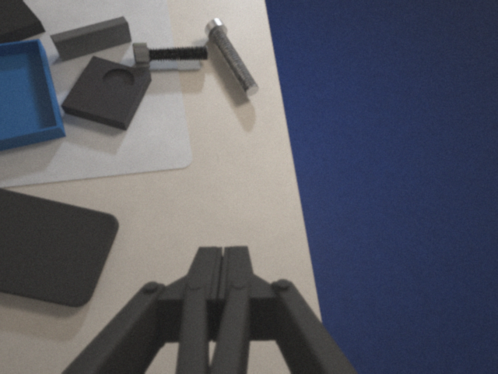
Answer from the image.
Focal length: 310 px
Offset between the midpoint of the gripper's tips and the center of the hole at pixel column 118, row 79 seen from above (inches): 9.0 in
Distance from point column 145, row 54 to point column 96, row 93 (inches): 2.6 in
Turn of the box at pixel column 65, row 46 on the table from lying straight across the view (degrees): 34°
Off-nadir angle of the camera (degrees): 27°
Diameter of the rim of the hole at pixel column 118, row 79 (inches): 1.2 in
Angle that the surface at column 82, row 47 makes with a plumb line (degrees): 0°
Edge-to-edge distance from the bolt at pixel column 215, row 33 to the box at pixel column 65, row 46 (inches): 3.3 in
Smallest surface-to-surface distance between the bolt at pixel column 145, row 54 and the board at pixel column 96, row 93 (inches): 0.2 in
